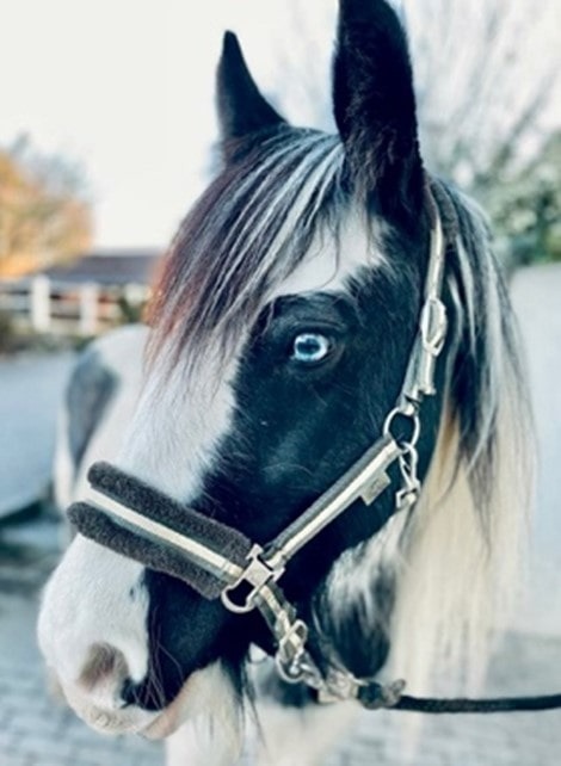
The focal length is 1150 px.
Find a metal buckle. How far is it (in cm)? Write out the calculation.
Pixel: (293, 653)
Opposite edges: (289, 683), (296, 619)
Span in pixels = sqrt((296 - 289)^2 + (683 - 619)^2) = 64 px
True span ≈ 6.7 cm
Distance from the camera = focal length * true span / span in pixels = 1150 * 6.7 / 64 = 120.4 cm
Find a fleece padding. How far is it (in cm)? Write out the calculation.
Pixel: (164, 516)
Opposite edges: (73, 504), (245, 566)
Span in pixels = sqrt((245 - 73)^2 + (566 - 504)^2) = 183 px
True span ≈ 17.0 cm
Distance from the camera = focal length * true span / span in pixels = 1150 * 17.0 / 183 = 106.8 cm
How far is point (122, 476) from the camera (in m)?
1.068
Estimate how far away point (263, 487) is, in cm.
110.1
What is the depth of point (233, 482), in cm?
108.6
